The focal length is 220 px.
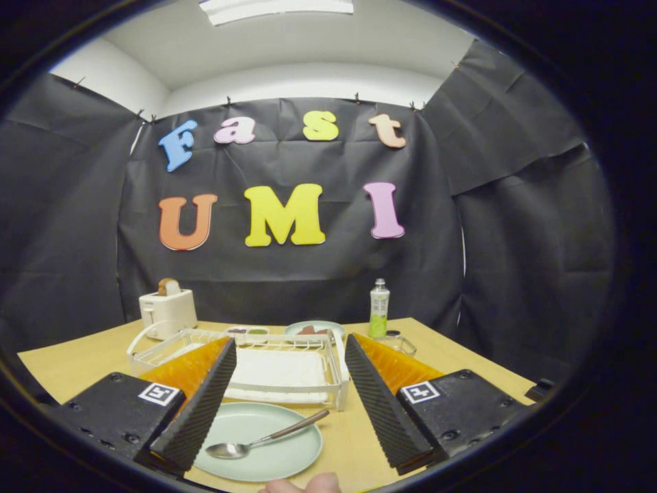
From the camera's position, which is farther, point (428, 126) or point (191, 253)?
point (428, 126)

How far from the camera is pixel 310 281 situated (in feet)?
3.042

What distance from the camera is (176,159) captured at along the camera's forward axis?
2.777 feet

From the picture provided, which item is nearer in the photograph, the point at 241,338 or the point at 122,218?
the point at 241,338

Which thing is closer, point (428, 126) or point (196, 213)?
point (196, 213)

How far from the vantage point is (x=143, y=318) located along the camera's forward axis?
0.444m

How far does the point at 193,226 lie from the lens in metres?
0.857

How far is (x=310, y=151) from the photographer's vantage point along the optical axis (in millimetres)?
1000

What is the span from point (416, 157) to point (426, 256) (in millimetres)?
616

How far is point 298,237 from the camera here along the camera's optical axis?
954 millimetres

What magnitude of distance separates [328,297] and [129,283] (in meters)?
0.976

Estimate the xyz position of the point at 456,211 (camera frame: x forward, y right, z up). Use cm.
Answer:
(105.1, 71.7, 22.1)

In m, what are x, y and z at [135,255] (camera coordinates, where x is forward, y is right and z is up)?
(0.732, -0.889, -0.044)

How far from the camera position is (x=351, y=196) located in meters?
1.023

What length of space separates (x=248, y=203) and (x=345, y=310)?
70.0cm

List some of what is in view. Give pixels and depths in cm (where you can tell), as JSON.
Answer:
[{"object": "green-labelled bottle", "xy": [378, 308], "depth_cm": 64.8}, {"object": "white toaster", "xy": [168, 311], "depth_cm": 48.6}, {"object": "wooden table", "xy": [463, 363]}, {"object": "pale green plate", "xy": [272, 452]}, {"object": "white wire dish rack", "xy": [259, 370]}]

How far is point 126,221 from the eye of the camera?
729mm

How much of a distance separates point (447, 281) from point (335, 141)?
100.3cm
